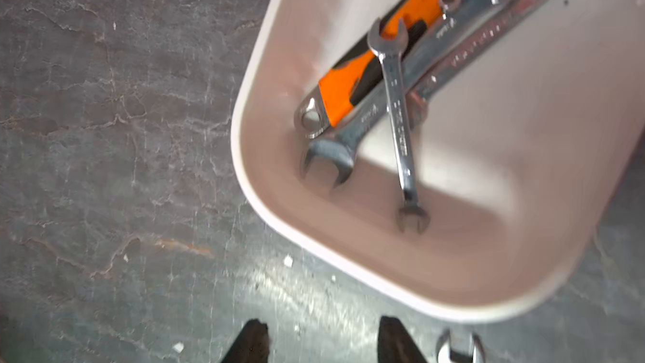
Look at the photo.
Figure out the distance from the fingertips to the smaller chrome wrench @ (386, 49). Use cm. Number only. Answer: 15.2
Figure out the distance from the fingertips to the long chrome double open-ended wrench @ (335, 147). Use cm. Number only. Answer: 12.9
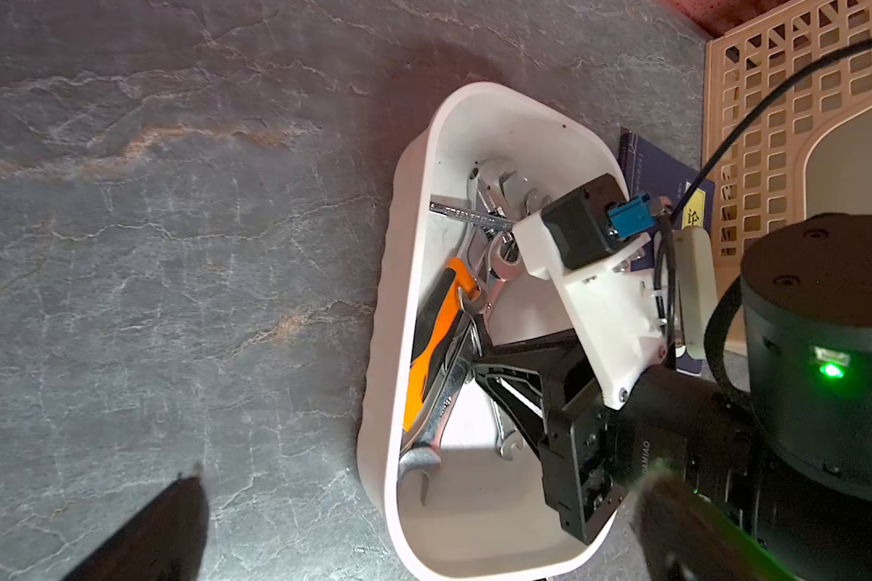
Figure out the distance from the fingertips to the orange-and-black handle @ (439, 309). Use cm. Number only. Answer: 19.1
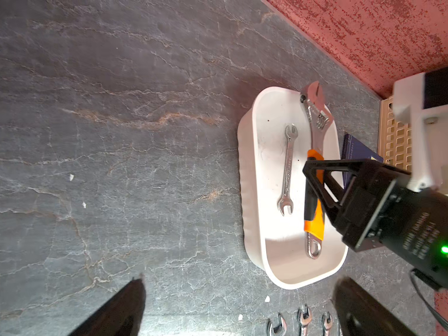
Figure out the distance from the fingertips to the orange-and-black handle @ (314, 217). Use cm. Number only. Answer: 17.1
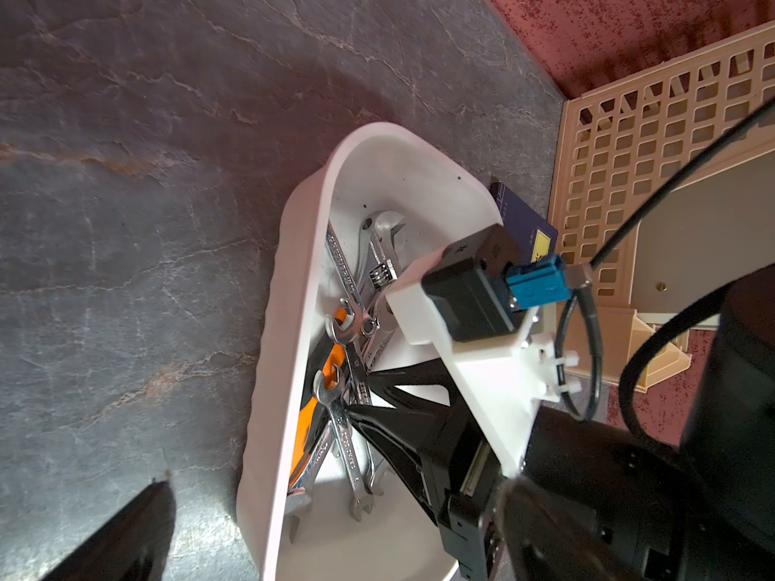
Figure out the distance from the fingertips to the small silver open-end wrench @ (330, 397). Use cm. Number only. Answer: 12.3
